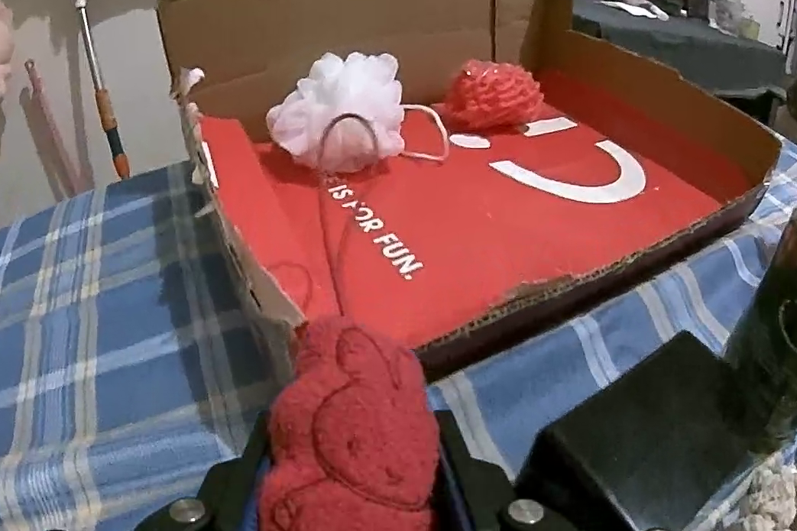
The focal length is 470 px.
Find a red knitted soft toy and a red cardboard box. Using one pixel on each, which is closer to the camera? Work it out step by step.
Red knitted soft toy: at (347, 517), depth ≈ 7.9 cm
Red cardboard box: at (466, 255), depth ≈ 23.8 cm
Depths: 7.9 < 23.8
Closer to the camera: red knitted soft toy
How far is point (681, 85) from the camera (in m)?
0.27
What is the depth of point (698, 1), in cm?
99.4
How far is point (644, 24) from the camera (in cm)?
76.4
